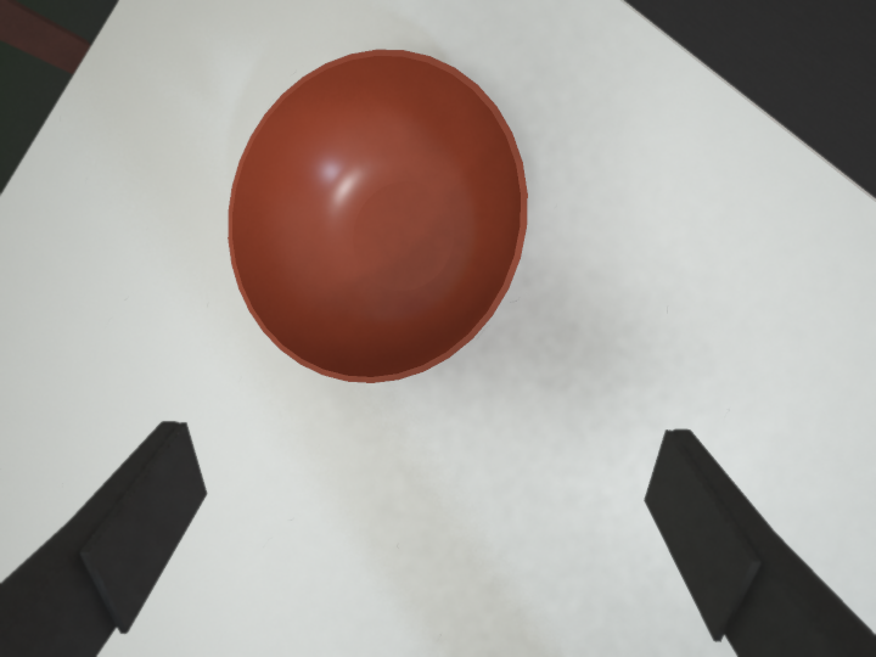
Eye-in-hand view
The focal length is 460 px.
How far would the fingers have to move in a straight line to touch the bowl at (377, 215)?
The fingertips are 19.6 cm from the bowl at (377, 215).

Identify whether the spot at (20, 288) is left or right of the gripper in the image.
Going by the photo, left.

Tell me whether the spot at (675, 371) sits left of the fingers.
No

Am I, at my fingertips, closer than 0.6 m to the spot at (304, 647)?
Yes

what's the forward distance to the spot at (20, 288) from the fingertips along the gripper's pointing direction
Looks like 26.9 cm.

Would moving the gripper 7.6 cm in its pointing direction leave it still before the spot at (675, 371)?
Yes

